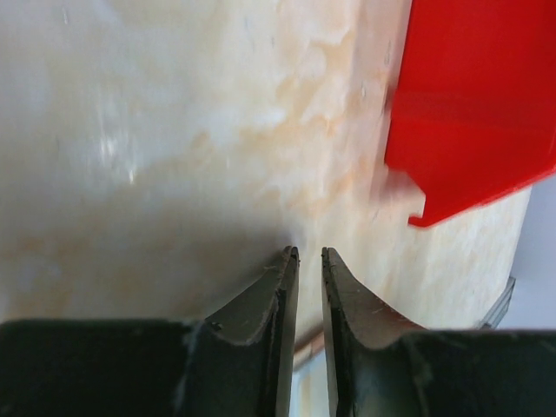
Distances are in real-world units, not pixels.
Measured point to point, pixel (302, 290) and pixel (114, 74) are 115 mm apart.
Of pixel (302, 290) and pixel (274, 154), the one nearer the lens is pixel (274, 154).
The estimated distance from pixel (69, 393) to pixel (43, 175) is 66 mm.
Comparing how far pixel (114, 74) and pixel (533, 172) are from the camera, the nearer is pixel (114, 74).
